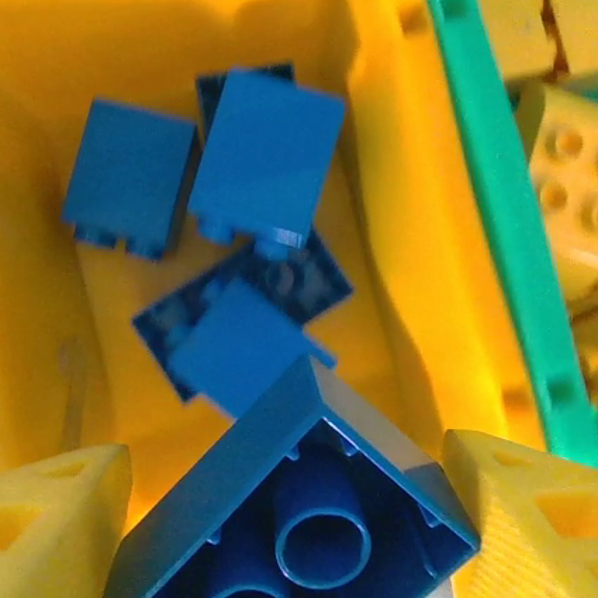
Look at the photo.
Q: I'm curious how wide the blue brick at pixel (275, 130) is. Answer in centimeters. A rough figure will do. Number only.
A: 3
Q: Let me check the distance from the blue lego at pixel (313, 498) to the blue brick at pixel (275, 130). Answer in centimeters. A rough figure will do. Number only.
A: 9
